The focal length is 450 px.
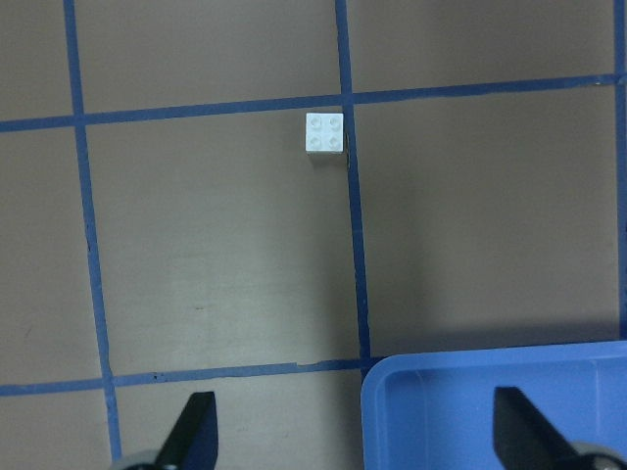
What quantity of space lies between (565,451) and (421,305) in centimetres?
30.8

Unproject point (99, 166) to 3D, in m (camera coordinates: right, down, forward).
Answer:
(-0.195, -0.063, 0.409)

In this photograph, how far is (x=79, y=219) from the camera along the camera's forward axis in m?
0.413

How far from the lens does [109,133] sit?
0.407m

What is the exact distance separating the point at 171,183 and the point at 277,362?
0.190 m

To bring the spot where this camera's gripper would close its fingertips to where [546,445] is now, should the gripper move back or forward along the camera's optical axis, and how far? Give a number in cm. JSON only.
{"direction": "back", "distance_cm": 4.9}

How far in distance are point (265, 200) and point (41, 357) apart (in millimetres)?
257

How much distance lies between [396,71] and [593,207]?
0.215m

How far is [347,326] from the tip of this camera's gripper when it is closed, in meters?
0.260

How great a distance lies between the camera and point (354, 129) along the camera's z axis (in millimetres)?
405

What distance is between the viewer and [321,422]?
1.396ft

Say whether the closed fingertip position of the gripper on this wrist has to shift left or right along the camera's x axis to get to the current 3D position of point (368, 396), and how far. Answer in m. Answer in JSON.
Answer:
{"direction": "right", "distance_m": 0.033}

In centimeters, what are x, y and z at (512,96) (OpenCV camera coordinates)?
(17.4, -12.4, 40.2)

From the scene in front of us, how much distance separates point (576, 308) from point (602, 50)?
0.760 feet

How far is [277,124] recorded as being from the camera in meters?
0.405

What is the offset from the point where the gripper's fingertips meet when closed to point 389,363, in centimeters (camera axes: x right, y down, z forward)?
(5.0, 5.1, 22.9)

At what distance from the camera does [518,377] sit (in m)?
0.419

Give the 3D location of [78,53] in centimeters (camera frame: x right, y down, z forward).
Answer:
(-21.0, -16.3, 40.2)

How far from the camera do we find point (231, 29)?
39.9cm

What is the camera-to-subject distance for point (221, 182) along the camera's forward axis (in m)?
0.409

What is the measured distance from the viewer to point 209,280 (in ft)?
1.366

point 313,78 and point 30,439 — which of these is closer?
point 313,78

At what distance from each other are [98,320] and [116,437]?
11.3cm
